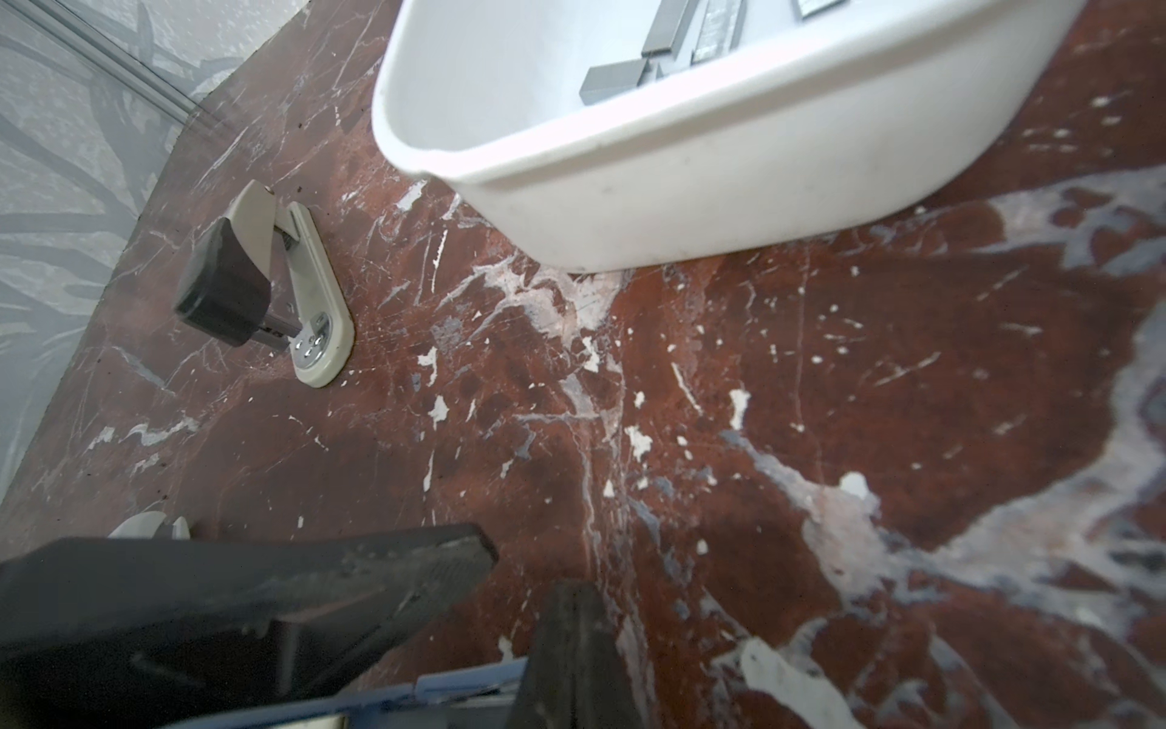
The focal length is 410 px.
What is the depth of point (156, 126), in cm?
61.2
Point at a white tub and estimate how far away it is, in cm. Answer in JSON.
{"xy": [815, 130], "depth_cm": 7.2}
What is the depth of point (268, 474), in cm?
20.3
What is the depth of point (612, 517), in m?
0.11
